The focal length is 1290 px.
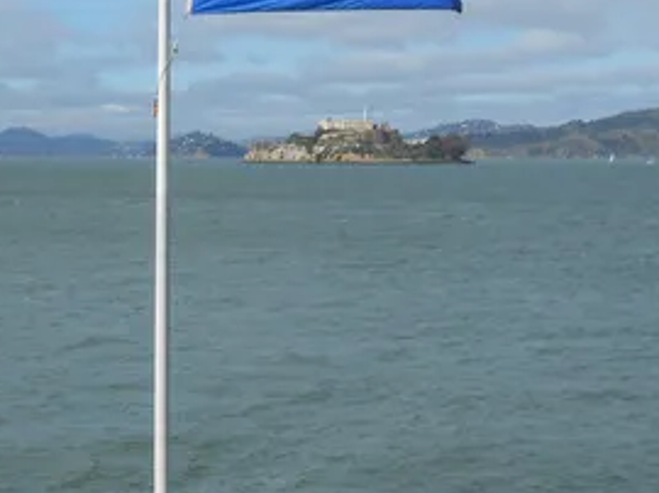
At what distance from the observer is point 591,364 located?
56159mm

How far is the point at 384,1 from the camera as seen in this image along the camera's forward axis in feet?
46.9

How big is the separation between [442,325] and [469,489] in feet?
106

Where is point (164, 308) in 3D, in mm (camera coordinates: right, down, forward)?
(-1812, 681, 14157)

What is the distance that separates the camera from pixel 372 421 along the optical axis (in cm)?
4411

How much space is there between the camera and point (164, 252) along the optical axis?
14.2 m

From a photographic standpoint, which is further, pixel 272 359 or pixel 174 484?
pixel 272 359

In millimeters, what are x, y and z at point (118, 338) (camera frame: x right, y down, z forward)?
(-10240, 4421, 62423)

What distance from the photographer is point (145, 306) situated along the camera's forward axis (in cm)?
7459

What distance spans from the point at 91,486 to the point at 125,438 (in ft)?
19.5

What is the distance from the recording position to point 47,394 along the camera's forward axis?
47.9 m

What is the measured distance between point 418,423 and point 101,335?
24.0 m

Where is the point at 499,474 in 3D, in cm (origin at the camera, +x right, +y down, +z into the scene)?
(488, 656, 3737)

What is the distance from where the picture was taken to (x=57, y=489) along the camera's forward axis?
1371 inches

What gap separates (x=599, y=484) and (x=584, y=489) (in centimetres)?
80

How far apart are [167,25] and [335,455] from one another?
26.4 m

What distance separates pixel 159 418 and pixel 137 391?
34.6 m

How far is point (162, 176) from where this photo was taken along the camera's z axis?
1424 centimetres

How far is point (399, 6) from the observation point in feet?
47.0
